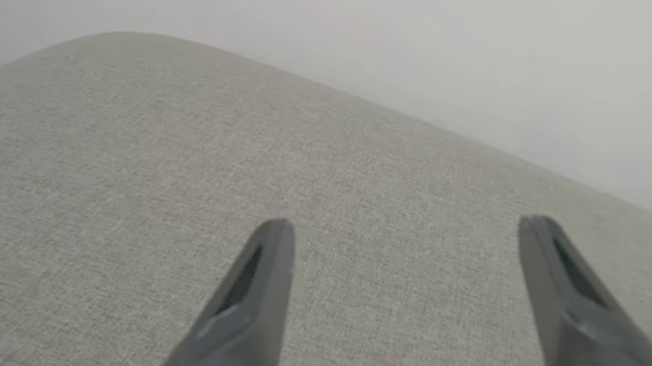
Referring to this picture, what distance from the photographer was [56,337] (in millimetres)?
233

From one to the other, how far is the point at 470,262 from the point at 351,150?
125 mm

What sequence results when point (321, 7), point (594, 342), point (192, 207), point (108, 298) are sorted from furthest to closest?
point (321, 7), point (192, 207), point (108, 298), point (594, 342)

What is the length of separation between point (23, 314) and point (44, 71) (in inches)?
9.65

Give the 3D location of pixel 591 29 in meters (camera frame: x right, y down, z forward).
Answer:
(0.284, -0.166, 0.568)

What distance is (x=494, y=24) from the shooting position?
23.41 inches

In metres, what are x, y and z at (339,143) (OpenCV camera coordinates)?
(0.011, -0.028, 0.407)

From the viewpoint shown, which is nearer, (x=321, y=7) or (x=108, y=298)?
(x=108, y=298)

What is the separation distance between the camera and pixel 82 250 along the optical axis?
27.3cm

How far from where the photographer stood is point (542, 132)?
0.633 metres

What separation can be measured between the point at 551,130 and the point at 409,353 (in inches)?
18.08

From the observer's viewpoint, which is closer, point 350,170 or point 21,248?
point 21,248

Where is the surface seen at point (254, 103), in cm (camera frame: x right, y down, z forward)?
(-5.2, -6.0, 43.7)

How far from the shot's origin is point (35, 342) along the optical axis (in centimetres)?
23.0

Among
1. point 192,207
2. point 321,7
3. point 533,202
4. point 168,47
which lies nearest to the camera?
point 192,207

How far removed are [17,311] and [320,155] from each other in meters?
0.200

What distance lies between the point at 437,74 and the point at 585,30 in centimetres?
16.8

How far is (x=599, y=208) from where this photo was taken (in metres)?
0.422

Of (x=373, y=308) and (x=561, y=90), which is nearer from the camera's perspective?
(x=373, y=308)

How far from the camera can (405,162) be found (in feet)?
1.337

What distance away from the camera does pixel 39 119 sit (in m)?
0.365

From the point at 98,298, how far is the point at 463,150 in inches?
11.70

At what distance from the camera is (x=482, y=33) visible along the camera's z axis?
0.601 m
